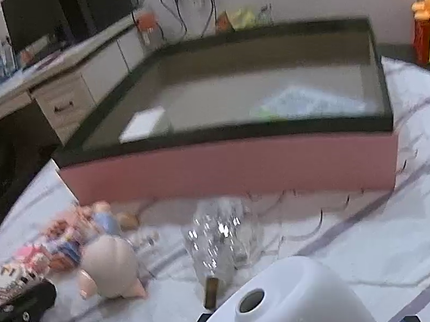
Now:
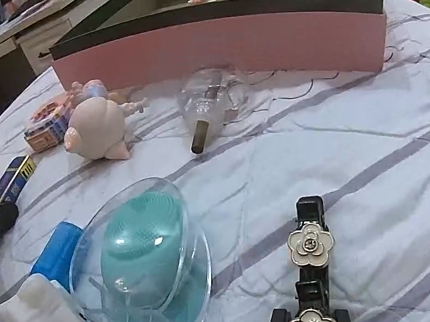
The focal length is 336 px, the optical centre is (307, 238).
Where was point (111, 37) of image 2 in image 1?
[113, 155]
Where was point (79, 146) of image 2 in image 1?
[94, 289]
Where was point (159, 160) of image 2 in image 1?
[175, 310]
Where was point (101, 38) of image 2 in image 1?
[107, 154]
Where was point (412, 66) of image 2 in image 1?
[427, 178]
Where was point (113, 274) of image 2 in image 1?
out of view
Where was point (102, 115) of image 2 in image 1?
[113, 262]
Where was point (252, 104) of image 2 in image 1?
[262, 243]
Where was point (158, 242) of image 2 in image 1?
out of view
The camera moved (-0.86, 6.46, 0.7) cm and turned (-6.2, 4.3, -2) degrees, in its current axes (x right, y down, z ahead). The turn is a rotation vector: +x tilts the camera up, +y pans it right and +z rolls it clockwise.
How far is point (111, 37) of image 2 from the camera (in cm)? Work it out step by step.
Match in image 1: (113, 155)
Lens distortion: too large to triangulate
Depth ≈ 19.3 cm
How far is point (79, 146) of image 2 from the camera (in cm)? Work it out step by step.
Match in image 1: (94, 289)
Lens distortion: too large to triangulate
Depth ≈ 16.2 cm
